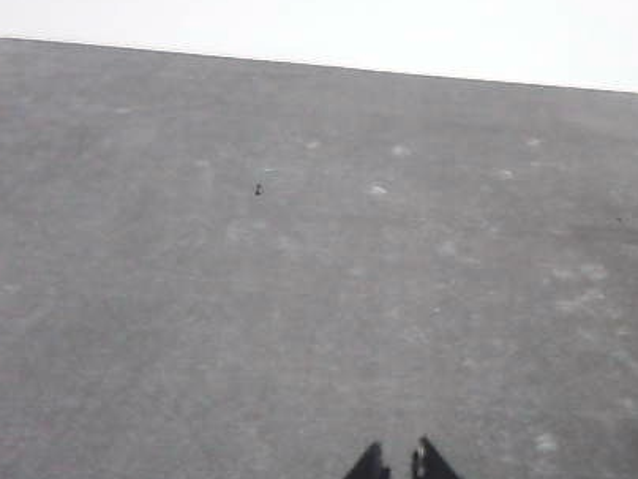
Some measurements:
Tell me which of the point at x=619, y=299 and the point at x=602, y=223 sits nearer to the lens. the point at x=619, y=299
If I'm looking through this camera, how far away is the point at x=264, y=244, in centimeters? 41.4 cm
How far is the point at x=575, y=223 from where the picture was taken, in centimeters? 45.1 cm
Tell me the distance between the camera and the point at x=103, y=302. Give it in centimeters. 35.8 cm
